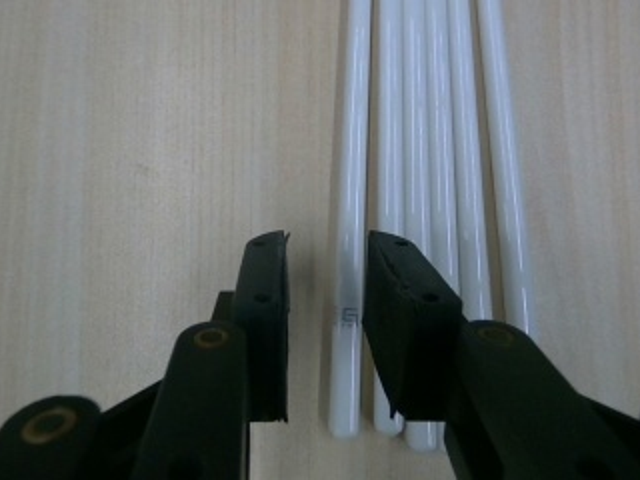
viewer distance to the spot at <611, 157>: 13.1 centimeters.
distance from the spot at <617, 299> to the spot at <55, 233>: 16.2 centimeters.
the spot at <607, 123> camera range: 13.1 centimeters.
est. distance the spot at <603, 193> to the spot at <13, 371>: 17.6 centimeters.
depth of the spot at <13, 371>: 11.6 centimeters.
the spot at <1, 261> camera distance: 11.7 centimeters.
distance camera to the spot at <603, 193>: 13.0 centimeters.
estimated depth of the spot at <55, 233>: 11.8 centimeters.
